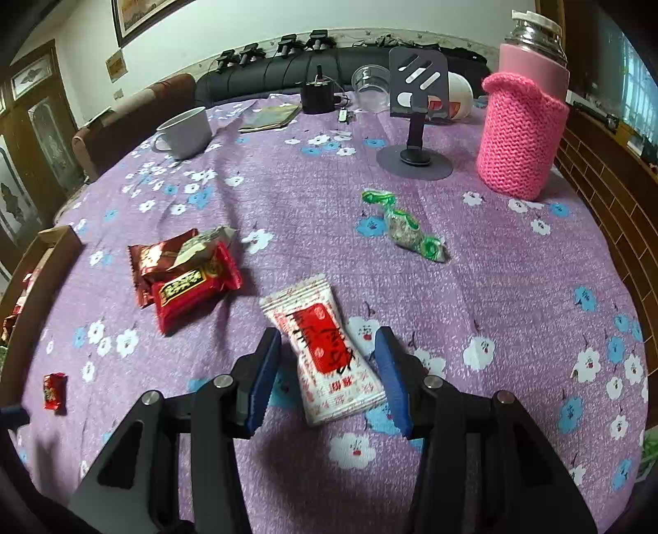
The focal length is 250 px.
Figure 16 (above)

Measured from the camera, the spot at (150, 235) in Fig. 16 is 8 in away.
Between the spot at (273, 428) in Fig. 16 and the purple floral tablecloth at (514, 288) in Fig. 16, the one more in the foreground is the spot at (273, 428) in Fig. 16.
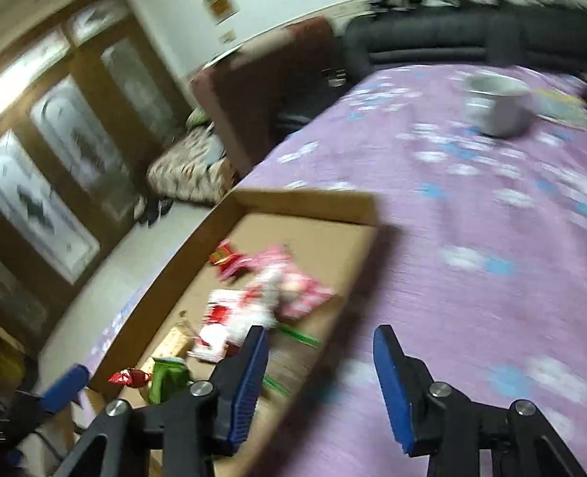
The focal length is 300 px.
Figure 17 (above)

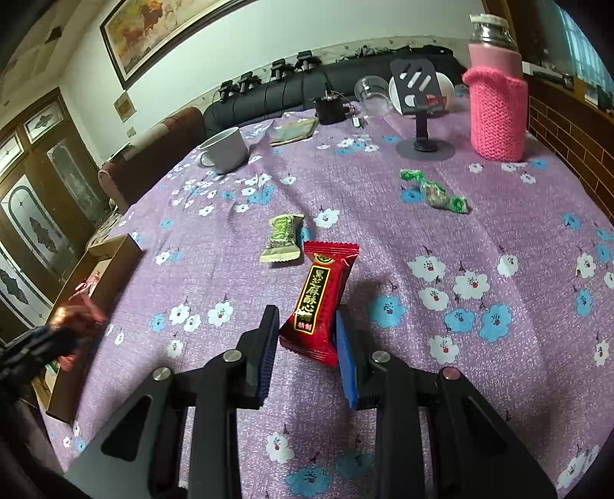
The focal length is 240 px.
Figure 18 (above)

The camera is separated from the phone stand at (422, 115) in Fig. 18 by 9 in.
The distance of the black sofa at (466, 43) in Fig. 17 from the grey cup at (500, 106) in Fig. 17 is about 48 in.
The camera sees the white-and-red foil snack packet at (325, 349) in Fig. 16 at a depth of 4 in.
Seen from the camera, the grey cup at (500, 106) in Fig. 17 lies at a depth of 10 in.
